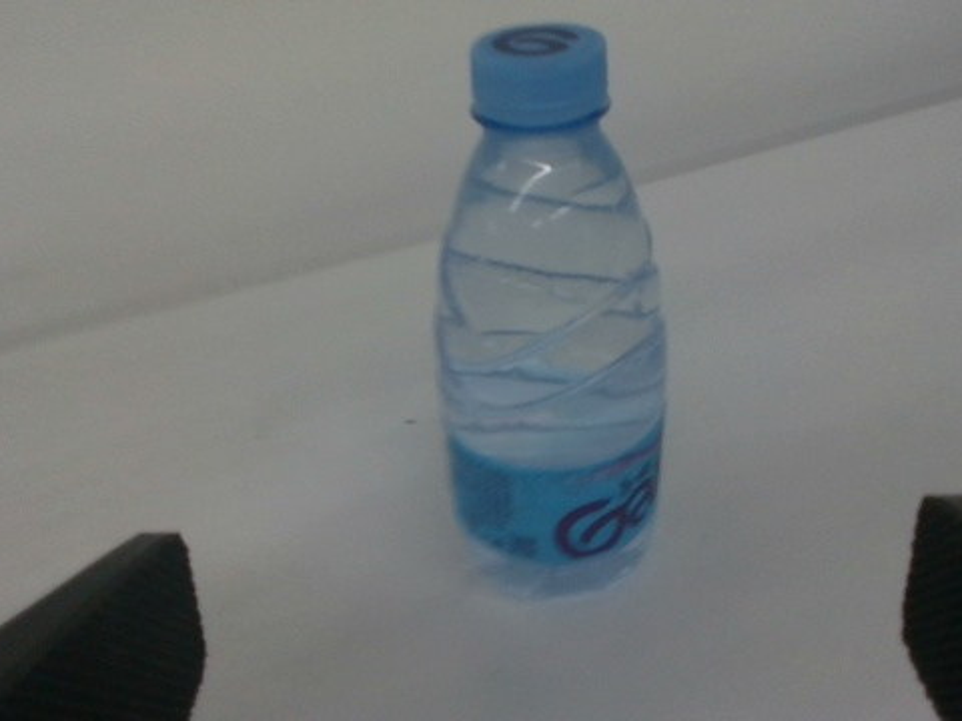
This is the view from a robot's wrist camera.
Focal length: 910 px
In this image, how far are the gripper's fingertips from the bottle at (554, 341)?
Answer: The distance separating the bottle at (554, 341) from the fingertips is 10.6 centimetres.
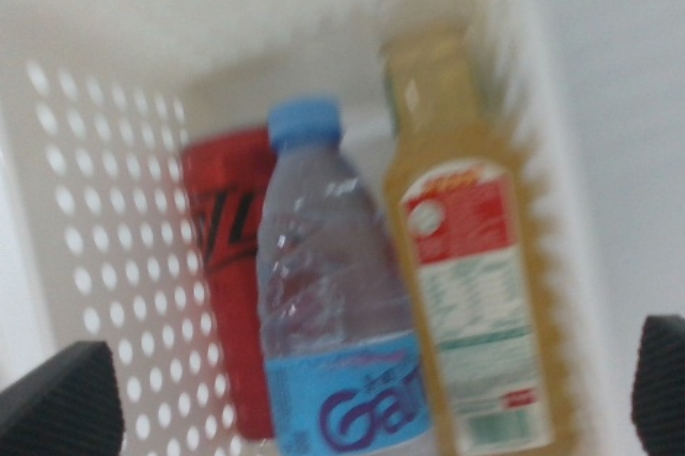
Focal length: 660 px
In this image, how far are the gripper's fingertips from the red can at (225, 232)?
Answer: The distance separating the red can at (225, 232) from the fingertips is 20.2 centimetres.
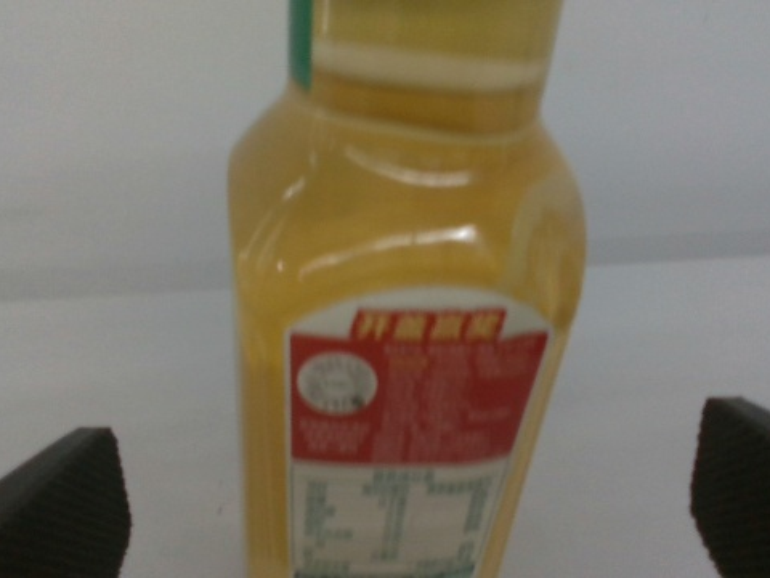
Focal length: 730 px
In this image, how far are the gripper's fingertips from the bottle at (411, 321)?
Answer: The distance separating the bottle at (411, 321) from the fingertips is 2.7 centimetres.
